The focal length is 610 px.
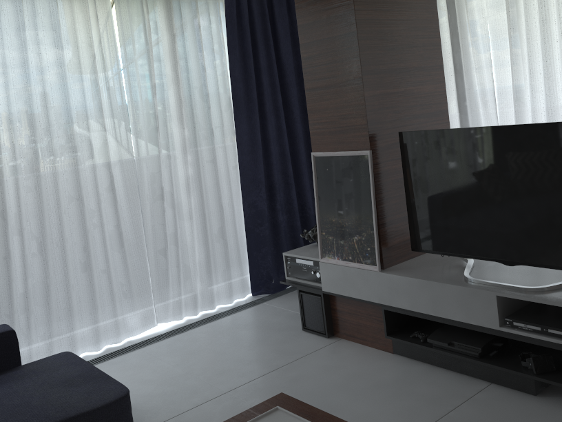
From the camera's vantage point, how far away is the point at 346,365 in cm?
364

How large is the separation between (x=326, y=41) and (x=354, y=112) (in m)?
0.47

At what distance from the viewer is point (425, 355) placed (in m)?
3.51

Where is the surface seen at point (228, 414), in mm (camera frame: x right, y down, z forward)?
(-268, 1020, 3228)

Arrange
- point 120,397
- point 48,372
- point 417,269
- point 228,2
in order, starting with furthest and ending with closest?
point 228,2, point 417,269, point 48,372, point 120,397

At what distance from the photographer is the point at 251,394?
11.2 ft

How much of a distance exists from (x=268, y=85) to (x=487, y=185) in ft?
8.12

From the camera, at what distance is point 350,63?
3483 mm

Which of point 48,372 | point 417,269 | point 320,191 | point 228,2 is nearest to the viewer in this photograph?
point 48,372

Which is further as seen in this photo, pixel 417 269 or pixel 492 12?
pixel 492 12

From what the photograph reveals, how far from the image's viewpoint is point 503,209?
3115 millimetres

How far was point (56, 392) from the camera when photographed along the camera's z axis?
9.71 feet

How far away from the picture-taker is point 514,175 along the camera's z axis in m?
3.03

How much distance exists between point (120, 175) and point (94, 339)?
3.71 feet

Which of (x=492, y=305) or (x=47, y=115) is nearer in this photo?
(x=492, y=305)

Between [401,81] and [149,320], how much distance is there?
2481 mm

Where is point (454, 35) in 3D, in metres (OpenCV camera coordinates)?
(1.35, -1.35, 4.61)

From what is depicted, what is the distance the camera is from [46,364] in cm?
334

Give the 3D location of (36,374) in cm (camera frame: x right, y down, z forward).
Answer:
(-125, 82, 320)

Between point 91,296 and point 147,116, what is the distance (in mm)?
1329

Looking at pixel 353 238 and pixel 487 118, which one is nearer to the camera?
pixel 353 238

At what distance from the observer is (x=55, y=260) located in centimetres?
410

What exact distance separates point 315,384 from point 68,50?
2.68 meters
